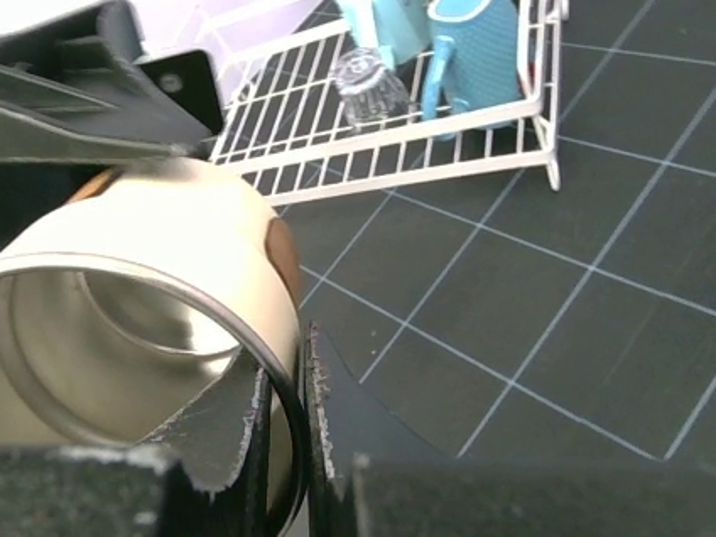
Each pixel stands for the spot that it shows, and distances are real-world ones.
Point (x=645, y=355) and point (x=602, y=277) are 7.0 cm apart.
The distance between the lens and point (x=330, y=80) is 74.7 cm.
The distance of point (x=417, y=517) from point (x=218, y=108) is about 28.1 cm.
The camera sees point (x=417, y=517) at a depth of 3.7 cm.
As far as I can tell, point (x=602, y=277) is 50.3 cm from the camera.
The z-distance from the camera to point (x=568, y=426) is 45.2 cm.
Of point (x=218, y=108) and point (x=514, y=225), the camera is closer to point (x=218, y=108).
